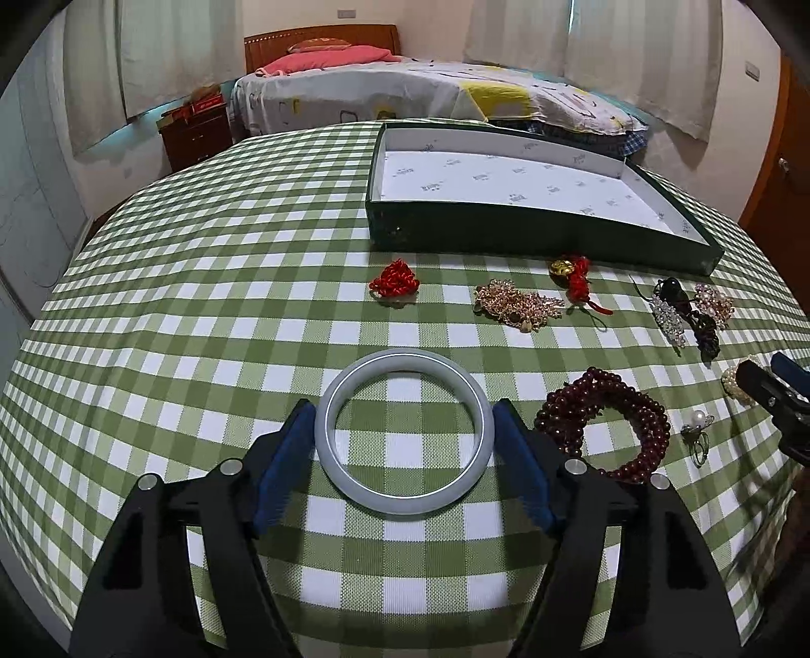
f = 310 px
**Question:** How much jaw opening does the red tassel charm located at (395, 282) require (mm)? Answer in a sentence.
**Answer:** From the image, the width of the red tassel charm located at (395, 282) is estimated at 20 millimeters.

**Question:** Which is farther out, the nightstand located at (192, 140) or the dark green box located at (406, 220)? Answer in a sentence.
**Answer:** Given the nightstand located at (192, 140) and the dark green box located at (406, 220), the farther one from the lens is the nightstand.

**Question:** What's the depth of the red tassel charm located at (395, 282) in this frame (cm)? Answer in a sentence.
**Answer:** Relative to the camera, the red tassel charm located at (395, 282) sits at a depth of 16.0 centimeters.

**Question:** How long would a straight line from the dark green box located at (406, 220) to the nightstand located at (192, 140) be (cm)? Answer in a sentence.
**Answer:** A string stretched from the dark green box located at (406, 220) to the nightstand located at (192, 140) would measure 209.7 centimeters.

